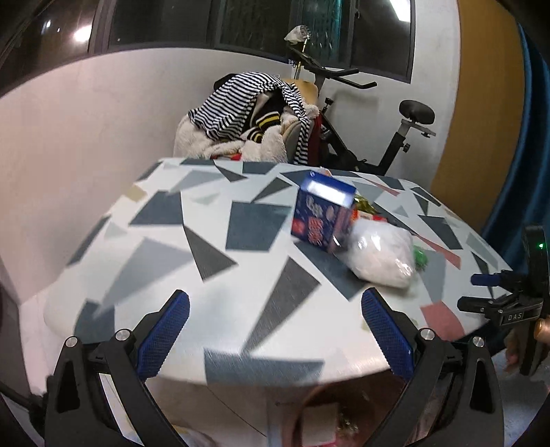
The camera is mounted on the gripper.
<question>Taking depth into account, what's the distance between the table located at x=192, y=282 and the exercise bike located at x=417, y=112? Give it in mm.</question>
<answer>1123</answer>
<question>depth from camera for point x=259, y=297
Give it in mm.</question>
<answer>237</answer>
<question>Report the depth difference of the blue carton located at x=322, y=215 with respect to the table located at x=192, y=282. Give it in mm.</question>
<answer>50</answer>
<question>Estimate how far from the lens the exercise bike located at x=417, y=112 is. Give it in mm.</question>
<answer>755</answer>
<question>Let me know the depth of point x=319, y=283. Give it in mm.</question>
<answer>262</answer>
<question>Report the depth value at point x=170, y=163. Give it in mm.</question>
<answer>559</answer>
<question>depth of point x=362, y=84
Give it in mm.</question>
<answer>1117</answer>
